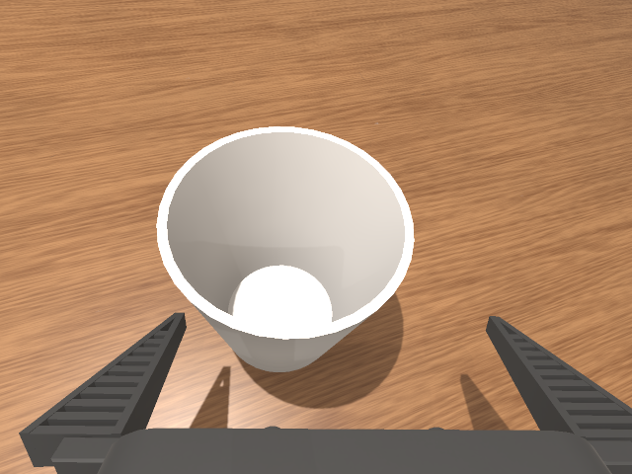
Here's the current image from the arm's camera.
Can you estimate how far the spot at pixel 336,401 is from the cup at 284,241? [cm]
roughly 7.9 centimetres
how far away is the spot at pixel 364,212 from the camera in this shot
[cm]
It's about 16.0 centimetres away.
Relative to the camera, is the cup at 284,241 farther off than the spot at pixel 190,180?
Yep
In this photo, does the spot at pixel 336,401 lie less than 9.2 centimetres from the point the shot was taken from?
Nope
